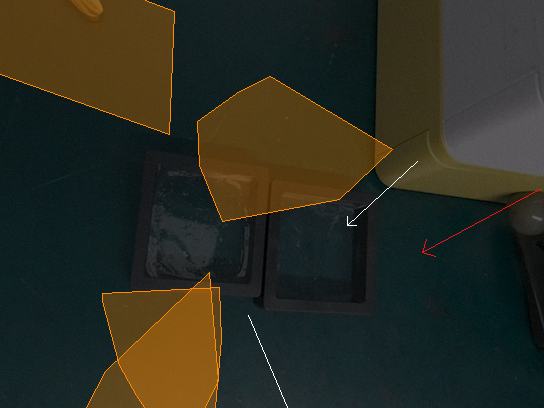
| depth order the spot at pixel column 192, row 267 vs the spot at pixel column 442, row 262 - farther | spot at pixel column 442, row 262 |
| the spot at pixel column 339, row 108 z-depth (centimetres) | 28.9 |
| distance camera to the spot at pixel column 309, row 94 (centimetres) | 28.5 |
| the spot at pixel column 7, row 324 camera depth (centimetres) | 22.2 |
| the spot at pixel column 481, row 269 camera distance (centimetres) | 29.9 |
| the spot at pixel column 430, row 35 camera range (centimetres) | 24.3 |
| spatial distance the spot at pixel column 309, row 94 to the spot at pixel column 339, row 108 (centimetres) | 2.3 |
